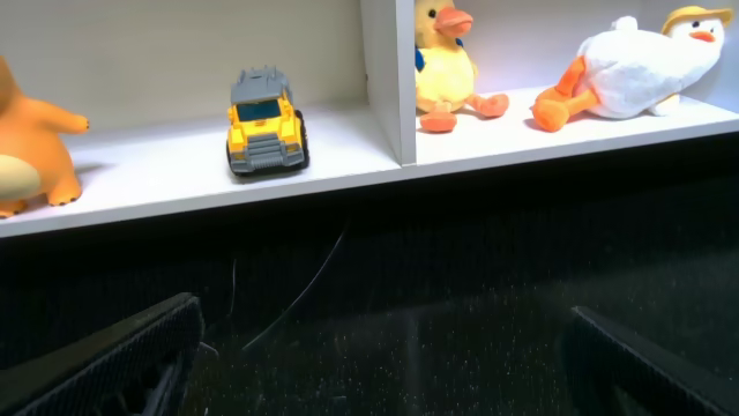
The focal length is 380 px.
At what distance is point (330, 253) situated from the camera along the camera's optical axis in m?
0.370

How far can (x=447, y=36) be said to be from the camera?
1.112 ft

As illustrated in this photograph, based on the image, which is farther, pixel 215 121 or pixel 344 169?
pixel 215 121

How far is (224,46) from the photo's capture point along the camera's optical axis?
1.359 feet

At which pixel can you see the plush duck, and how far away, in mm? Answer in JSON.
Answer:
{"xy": [450, 69], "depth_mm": 341}

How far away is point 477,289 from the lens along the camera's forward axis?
1.024 ft

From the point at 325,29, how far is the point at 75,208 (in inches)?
11.87

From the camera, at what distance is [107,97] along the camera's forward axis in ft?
1.395

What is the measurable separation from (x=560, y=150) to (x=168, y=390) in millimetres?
316

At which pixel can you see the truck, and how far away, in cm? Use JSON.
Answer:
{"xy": [267, 121], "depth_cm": 28.9}

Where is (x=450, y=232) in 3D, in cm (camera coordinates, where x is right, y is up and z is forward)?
(9.1, -2.4, 38.1)

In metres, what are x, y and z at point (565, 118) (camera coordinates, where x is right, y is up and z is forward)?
(0.176, 0.078, 0.322)

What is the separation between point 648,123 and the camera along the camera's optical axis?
0.322 metres

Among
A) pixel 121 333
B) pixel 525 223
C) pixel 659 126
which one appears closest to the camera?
pixel 121 333

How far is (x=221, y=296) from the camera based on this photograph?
1.085ft

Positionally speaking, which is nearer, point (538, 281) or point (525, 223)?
point (538, 281)

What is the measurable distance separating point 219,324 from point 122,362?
0.251 metres

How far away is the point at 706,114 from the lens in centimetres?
32.7

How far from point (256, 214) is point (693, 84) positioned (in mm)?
463

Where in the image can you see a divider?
(388, 75)
